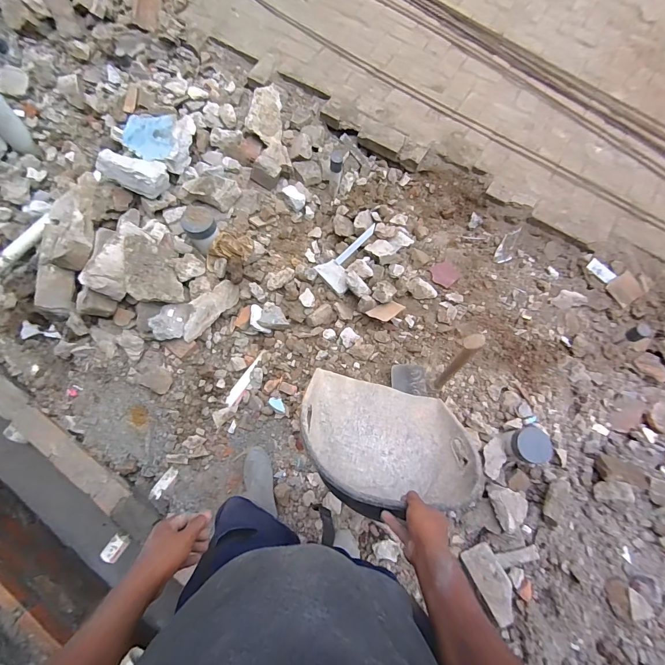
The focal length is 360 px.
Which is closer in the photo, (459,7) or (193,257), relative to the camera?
(193,257)

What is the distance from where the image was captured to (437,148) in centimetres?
167.6

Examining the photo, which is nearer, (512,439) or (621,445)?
(512,439)

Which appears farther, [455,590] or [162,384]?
[162,384]

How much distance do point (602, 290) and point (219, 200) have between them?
1.689 m

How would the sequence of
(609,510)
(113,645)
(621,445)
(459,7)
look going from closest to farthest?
(113,645) < (609,510) < (621,445) < (459,7)

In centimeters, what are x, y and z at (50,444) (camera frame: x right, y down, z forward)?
(-104.7, 41.5, 132.4)

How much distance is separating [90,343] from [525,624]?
1.858 meters

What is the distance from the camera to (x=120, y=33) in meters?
1.770

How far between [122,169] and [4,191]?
0.850 metres

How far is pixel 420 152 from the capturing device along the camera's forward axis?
166.0 cm

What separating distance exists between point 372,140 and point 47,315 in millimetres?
1590

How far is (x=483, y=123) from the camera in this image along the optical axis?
171.5 centimetres

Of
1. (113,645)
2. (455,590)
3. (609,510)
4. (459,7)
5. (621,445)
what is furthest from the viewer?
(459,7)

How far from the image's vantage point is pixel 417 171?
5.602 ft

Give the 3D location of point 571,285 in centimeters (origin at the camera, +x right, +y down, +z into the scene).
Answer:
(104.7, -20.6, 156.4)

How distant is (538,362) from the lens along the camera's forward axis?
1.492 m

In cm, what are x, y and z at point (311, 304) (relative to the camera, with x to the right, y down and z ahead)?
(-8.6, -11.4, 145.8)

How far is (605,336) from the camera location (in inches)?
59.68

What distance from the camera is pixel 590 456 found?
1.404m

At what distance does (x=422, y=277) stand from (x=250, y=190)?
84.7 cm

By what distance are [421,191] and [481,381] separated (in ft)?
3.063

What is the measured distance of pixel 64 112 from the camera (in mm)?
1777
